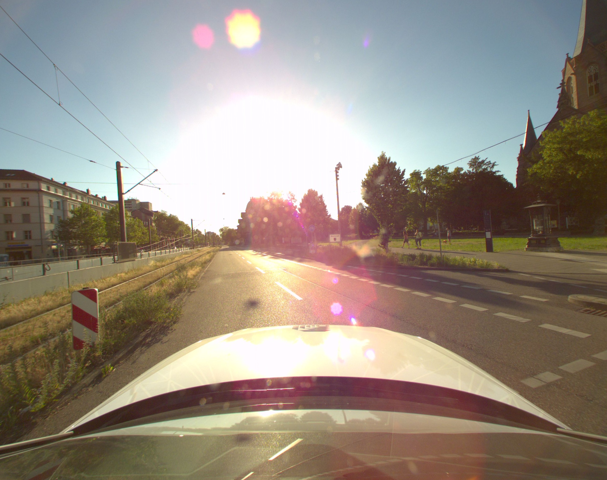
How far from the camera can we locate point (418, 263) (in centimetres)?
1223

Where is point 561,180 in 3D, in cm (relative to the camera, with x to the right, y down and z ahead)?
(3126, -704, 2797)

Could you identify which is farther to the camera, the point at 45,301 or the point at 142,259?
the point at 142,259

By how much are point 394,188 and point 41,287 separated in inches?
680

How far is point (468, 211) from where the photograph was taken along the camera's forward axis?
138ft

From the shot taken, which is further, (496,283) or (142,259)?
(142,259)

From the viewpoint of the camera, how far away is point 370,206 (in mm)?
17616

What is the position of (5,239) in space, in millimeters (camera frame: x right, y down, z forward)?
(-61253, 267, 46037)

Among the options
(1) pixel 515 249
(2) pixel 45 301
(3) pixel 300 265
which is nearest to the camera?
(2) pixel 45 301

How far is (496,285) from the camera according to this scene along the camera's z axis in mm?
6850

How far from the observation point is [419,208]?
5342cm

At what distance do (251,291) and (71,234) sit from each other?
63.7m

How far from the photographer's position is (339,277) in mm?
9571

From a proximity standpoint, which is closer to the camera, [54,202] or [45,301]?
[45,301]

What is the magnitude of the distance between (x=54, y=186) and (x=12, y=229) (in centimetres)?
1156

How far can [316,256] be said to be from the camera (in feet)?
62.0

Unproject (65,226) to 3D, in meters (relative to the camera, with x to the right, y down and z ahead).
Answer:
(-51.39, -2.51, 48.19)

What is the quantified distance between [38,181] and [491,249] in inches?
3053

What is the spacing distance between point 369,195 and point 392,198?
152cm

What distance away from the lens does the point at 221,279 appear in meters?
10.1

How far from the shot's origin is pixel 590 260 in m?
10.4

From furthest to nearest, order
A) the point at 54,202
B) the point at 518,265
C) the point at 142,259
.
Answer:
the point at 54,202
the point at 142,259
the point at 518,265

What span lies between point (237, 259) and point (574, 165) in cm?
3910
